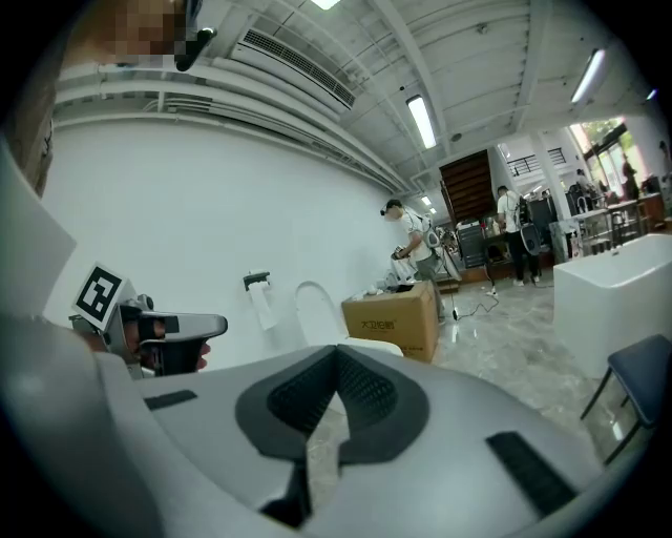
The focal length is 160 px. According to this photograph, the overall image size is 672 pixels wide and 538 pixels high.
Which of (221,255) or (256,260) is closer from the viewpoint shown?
(221,255)

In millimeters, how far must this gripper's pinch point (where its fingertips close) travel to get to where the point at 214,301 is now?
1075

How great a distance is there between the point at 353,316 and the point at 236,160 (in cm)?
183.8

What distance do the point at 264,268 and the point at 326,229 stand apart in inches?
33.20

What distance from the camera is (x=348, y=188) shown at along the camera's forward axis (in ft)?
7.390

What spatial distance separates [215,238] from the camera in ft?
3.053

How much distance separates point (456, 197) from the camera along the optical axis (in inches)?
127.15

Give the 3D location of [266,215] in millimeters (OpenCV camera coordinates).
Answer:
(-570, -434, 1242)

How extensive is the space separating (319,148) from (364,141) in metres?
0.870

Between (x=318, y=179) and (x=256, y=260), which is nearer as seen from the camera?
(x=256, y=260)

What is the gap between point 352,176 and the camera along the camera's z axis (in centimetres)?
244.8

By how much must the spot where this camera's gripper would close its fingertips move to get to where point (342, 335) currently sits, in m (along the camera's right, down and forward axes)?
(0.078, 0.488, 1.088)

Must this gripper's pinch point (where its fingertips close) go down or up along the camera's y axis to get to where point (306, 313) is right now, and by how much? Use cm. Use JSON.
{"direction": "down", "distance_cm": 27.0}

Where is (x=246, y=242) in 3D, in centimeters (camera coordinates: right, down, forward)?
(-65.1, -18.7, 108.4)

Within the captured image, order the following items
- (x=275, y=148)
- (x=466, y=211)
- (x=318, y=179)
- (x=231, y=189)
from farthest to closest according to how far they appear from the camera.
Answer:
(x=466, y=211) → (x=318, y=179) → (x=275, y=148) → (x=231, y=189)

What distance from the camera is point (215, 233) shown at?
936 mm

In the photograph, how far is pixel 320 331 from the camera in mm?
1093

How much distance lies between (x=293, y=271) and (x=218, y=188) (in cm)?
89.9

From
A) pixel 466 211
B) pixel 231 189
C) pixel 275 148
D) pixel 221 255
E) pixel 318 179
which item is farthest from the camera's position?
pixel 466 211

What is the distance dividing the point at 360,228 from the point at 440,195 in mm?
3661

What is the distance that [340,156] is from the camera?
2.102 metres

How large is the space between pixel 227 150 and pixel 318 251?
1281mm

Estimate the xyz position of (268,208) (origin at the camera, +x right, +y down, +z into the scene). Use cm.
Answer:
(-56.5, -50.7, 126.4)

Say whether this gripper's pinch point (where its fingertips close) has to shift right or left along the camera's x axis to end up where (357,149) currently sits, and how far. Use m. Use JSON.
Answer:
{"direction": "right", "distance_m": 0.343}

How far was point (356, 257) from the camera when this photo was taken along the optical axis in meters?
2.010

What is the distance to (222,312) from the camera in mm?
876

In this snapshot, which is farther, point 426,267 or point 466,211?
point 466,211
